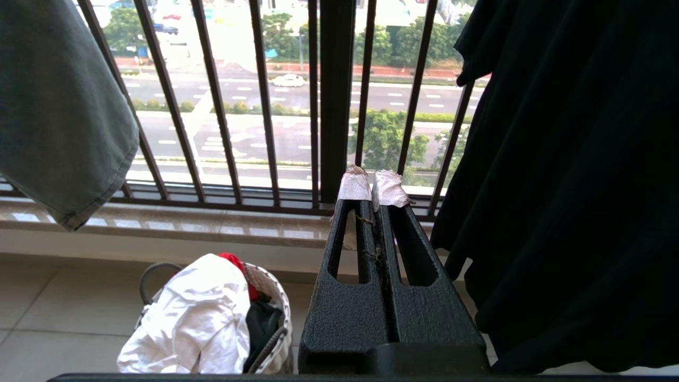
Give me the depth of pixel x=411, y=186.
Roughly 49.2 inches from the viewpoint.
